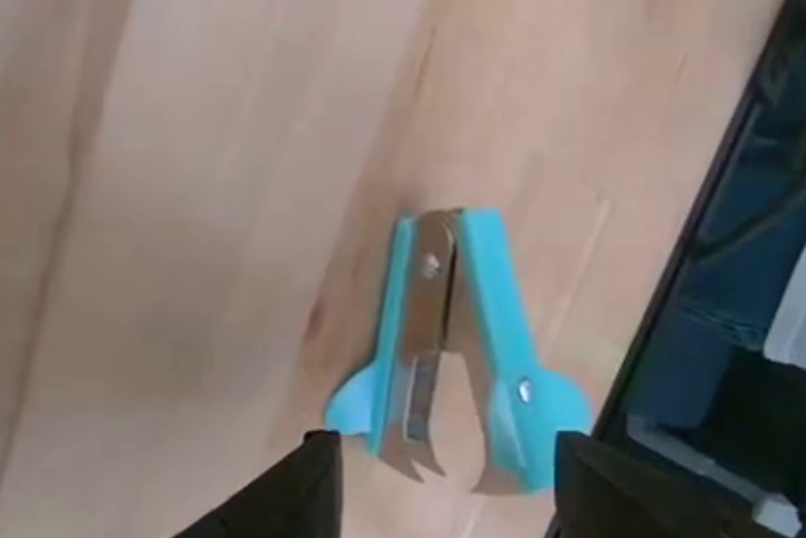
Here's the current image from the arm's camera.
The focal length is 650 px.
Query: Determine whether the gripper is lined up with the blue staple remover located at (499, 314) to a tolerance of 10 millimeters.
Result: no
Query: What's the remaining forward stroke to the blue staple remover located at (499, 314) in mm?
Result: 10 millimeters
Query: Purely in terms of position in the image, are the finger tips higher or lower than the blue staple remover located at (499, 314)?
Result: lower
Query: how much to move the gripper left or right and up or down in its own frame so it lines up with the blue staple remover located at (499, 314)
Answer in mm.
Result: right by 8 millimeters, then up by 24 millimeters
